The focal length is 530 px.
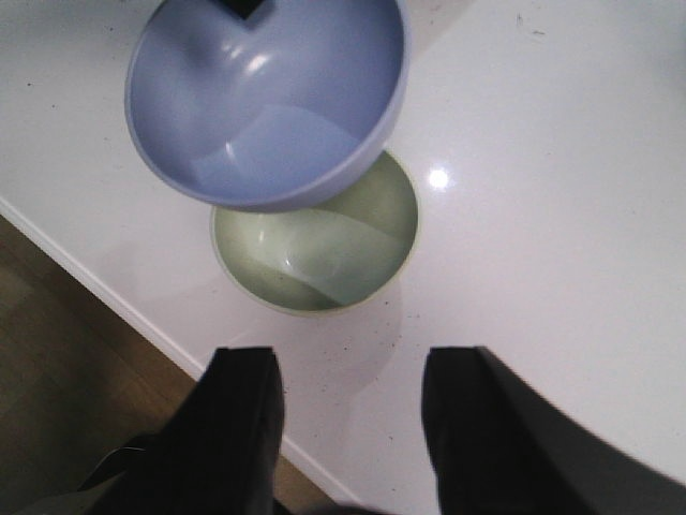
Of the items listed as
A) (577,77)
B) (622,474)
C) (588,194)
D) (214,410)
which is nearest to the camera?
(622,474)

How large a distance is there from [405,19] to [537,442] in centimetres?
20.6

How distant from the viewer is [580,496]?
0.217ft

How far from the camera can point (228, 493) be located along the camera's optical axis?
0.240ft

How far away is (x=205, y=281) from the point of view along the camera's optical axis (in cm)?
38.1

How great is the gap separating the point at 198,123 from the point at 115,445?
1.027m

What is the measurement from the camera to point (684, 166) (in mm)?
409

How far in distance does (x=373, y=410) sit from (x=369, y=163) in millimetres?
170

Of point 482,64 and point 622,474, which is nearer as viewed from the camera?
point 622,474

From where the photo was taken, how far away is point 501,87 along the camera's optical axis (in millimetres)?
447

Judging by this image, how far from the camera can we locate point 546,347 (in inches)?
13.93

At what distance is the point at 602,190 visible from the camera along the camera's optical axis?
40.2 cm

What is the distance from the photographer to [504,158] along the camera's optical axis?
1.370 ft

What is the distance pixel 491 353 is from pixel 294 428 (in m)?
0.254

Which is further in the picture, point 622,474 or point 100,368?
point 100,368

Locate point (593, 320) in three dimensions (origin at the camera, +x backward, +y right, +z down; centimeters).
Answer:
(-36.0, 17.2, 5.1)

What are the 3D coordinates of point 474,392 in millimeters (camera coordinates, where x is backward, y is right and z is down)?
(-97, 25, 27)

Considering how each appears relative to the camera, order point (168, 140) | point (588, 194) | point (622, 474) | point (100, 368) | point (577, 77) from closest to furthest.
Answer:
1. point (622, 474)
2. point (168, 140)
3. point (588, 194)
4. point (577, 77)
5. point (100, 368)

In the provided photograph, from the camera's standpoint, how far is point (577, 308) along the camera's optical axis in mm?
364

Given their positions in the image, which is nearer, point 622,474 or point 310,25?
point 622,474

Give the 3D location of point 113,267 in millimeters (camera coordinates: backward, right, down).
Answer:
(-389, -166, 17)

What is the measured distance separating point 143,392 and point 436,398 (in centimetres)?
117.9

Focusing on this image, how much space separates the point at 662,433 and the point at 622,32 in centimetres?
33.7
